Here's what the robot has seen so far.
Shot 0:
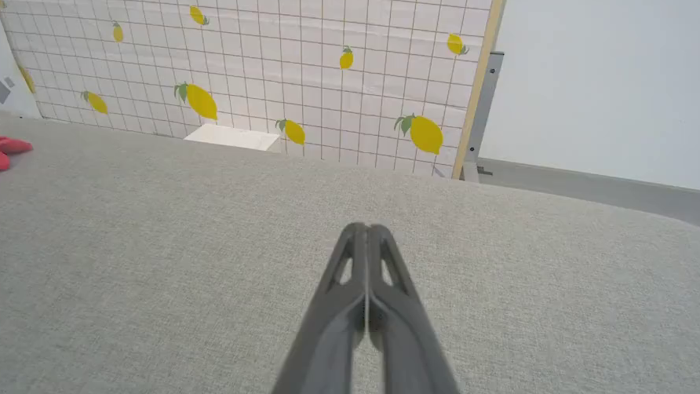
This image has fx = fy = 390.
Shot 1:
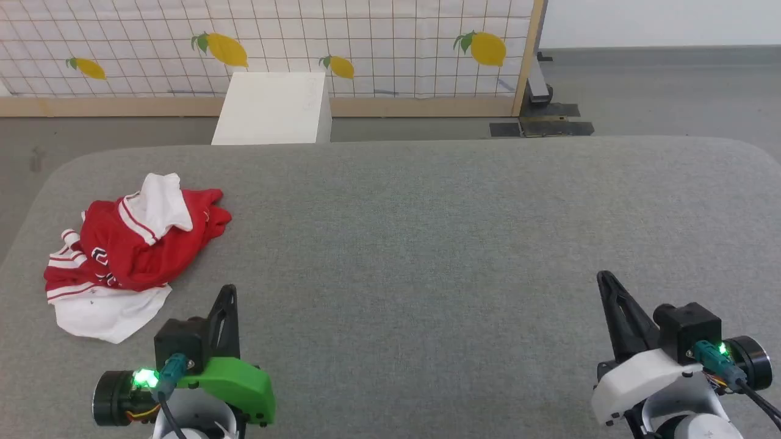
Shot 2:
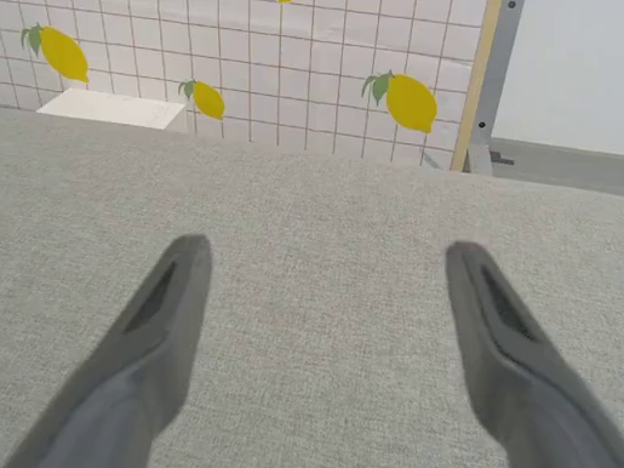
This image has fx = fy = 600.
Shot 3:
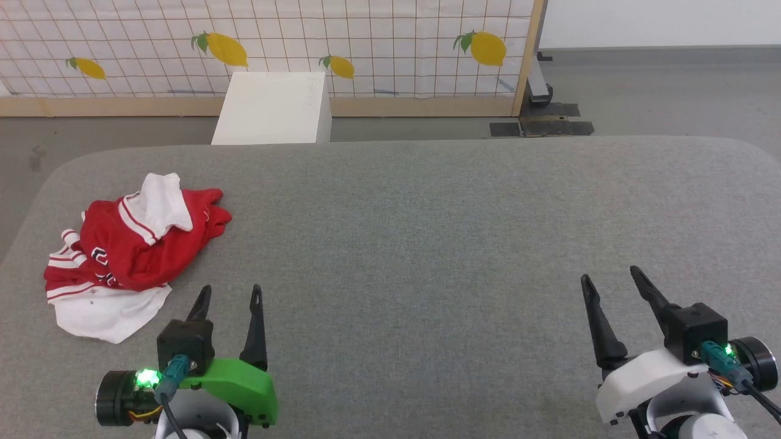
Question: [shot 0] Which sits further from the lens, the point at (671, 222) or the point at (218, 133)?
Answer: The point at (218, 133).

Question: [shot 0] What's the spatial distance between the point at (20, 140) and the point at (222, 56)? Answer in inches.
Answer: 22.6 inches.

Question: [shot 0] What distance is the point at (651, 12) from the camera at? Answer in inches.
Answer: 33.2 inches.

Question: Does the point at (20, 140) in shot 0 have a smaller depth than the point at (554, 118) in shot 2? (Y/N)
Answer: Y.

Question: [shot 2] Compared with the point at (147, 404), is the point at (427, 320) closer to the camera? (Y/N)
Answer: N.

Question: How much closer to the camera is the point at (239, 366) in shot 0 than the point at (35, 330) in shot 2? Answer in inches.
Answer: 2.0 inches.

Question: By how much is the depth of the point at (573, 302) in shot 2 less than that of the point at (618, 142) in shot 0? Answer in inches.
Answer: 26.8 inches.

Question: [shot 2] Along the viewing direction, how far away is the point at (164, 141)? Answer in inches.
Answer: 17.6 inches.

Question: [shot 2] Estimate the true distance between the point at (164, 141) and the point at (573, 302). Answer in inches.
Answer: 11.8 inches.

